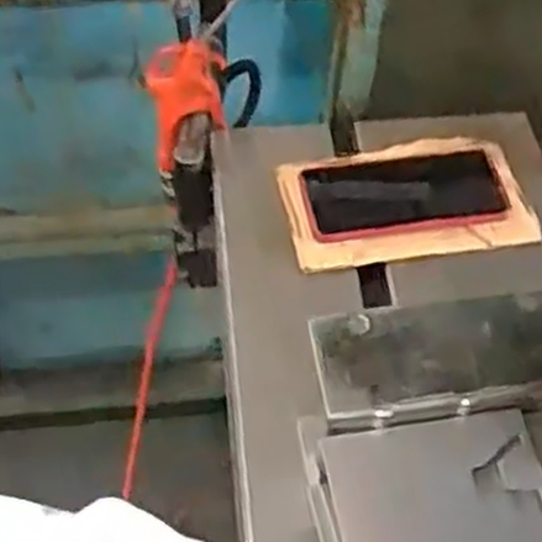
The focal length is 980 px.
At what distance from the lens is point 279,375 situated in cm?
87.7

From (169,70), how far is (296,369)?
0.282 meters

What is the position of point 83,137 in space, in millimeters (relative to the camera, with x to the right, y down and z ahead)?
(-253, -179, 1326)

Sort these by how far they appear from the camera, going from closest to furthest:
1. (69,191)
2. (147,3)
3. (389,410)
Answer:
1. (389,410)
2. (147,3)
3. (69,191)

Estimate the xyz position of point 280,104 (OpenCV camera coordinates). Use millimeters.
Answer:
(12, -213, 1270)

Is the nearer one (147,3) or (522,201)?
(522,201)

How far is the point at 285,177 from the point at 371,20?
1.236 ft

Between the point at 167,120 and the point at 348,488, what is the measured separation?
395 mm

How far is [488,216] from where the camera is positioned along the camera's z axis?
81.2 cm

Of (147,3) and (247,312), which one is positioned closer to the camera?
(247,312)

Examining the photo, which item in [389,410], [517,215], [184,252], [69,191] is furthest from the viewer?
[69,191]

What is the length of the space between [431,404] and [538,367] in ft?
0.232

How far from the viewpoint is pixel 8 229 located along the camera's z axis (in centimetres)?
137.2

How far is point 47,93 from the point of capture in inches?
50.16

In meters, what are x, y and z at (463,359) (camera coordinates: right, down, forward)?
(0.116, 0.054, 0.594)

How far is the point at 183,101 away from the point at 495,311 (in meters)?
0.379

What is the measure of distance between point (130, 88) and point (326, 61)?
25.6cm

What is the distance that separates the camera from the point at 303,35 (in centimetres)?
116.9

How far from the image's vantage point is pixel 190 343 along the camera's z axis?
1.734 meters

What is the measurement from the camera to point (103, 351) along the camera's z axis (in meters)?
1.667

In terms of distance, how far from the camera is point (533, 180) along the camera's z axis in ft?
2.877

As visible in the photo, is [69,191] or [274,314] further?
[69,191]

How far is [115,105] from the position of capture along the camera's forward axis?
1.289 metres
